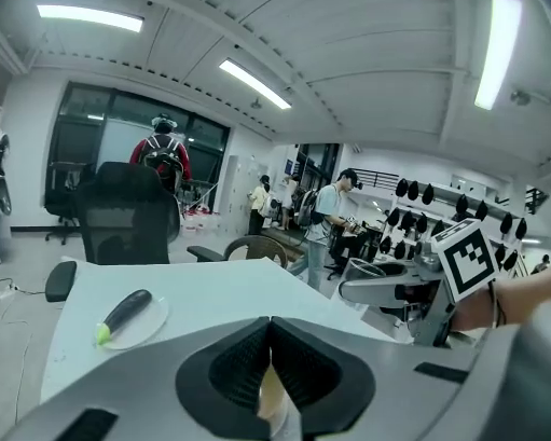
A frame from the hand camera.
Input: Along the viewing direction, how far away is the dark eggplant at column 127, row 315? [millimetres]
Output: 209 mm.
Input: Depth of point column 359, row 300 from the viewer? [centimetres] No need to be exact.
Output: 17 cm.
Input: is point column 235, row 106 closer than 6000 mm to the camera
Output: Yes.
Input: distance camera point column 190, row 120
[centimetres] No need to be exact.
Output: 296 cm.
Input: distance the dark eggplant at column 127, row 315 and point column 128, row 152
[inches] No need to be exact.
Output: 137 in.
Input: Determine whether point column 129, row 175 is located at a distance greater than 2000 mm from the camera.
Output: No.
